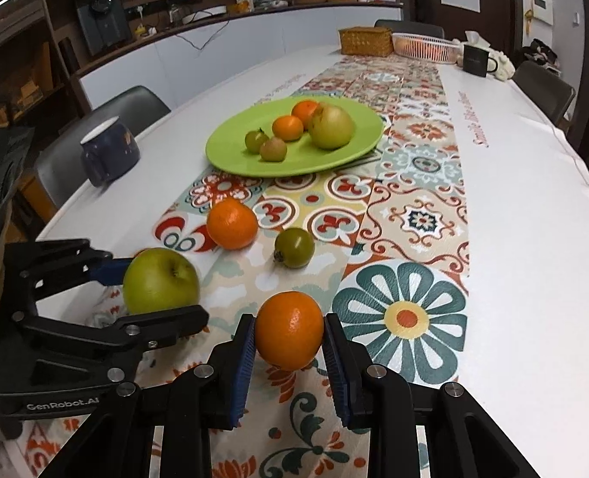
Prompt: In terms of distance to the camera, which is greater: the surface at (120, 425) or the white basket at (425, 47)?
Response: white basket at (425, 47)

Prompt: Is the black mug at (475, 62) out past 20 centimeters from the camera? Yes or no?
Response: Yes

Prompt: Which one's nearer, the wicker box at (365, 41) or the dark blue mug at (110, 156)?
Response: dark blue mug

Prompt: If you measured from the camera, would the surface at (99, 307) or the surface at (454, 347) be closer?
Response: surface at (454, 347)

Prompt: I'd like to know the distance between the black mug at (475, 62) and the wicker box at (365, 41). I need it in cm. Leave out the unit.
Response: 35.5

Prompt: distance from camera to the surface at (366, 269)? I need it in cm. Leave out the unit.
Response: 17.9

